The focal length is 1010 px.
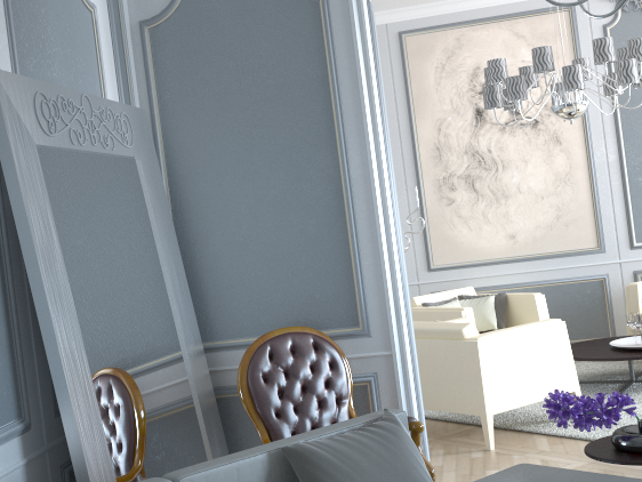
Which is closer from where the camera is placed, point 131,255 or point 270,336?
point 131,255

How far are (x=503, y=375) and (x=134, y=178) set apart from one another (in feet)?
7.55

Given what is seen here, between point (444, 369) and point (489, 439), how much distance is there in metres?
0.43

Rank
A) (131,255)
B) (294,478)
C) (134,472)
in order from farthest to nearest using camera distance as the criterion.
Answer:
(131,255) > (134,472) > (294,478)

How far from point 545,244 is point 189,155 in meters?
4.06

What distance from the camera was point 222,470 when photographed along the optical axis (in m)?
2.49

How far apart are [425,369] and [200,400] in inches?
69.6

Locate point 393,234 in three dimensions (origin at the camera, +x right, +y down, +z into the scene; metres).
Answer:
(0.30, -0.03, 4.20)

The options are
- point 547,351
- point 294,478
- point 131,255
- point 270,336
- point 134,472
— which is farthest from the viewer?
point 547,351

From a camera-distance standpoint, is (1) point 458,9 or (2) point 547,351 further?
(1) point 458,9

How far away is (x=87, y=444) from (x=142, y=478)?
45 centimetres

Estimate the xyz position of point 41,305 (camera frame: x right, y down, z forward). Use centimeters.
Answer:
(-79, 18, 282)

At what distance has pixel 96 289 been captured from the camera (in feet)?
10.7

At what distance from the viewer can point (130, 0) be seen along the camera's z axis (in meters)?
4.30

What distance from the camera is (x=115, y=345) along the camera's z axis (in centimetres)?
331

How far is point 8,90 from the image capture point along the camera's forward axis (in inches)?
114

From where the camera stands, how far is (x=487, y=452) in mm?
5072

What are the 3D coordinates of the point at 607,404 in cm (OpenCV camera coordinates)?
(90, 52, 328)

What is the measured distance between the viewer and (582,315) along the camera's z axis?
25.1 feet

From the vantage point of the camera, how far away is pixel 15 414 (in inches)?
112

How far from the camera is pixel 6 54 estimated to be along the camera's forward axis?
304 cm

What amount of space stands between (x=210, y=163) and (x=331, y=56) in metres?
0.68
